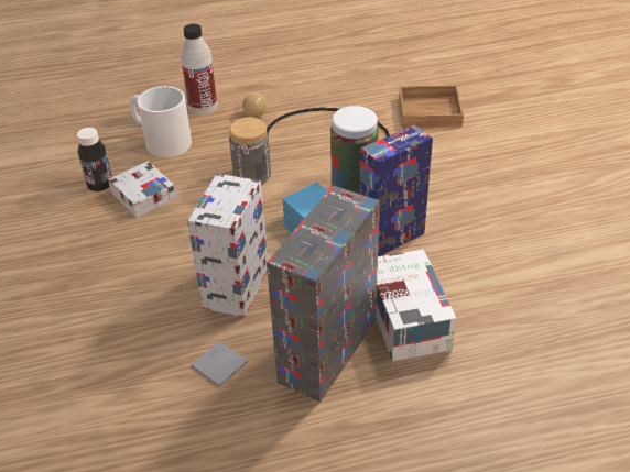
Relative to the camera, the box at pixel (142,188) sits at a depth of 1.26 metres.
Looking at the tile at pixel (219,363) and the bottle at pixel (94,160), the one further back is the bottle.
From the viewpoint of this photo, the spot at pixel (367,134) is 1.15 metres away.
